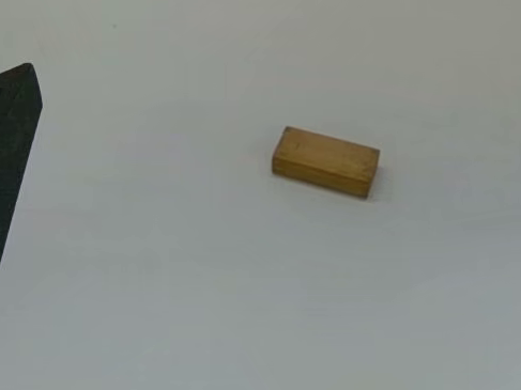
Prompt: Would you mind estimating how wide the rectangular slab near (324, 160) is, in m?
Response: Around 0.029 m.

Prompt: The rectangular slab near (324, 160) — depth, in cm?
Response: Around 37.1 cm.

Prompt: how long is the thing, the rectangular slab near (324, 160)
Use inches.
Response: Around 2.2 in.

